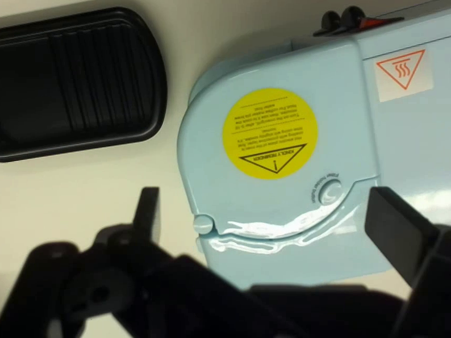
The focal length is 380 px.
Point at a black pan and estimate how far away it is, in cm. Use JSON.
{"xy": [57, 85], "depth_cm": 48.3}
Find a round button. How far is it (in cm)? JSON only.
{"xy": [331, 191], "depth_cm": 27.4}
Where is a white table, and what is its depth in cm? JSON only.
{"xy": [60, 196], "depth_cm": 52.6}
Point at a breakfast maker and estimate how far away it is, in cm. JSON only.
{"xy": [350, 119], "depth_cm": 26.1}
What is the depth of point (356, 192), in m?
0.27
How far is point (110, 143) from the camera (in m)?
0.48
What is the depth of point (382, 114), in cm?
26.2
